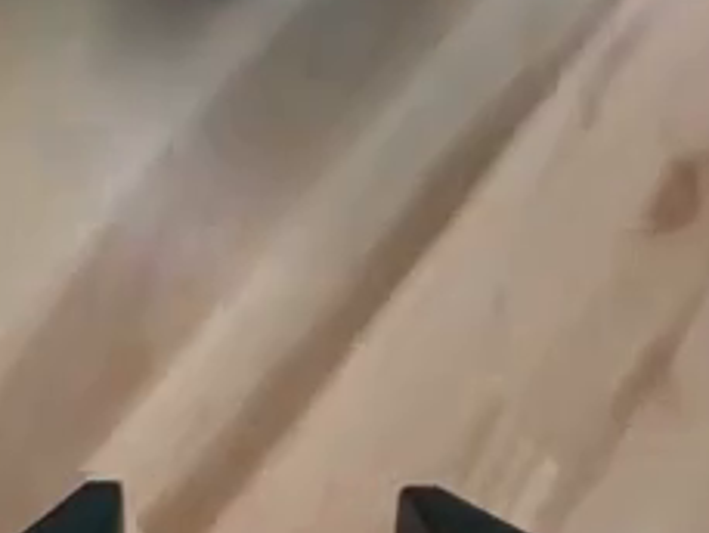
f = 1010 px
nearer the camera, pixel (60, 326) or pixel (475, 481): pixel (60, 326)
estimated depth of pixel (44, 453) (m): 0.276
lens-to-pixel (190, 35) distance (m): 0.318
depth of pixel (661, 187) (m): 0.404
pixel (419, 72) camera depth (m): 0.359
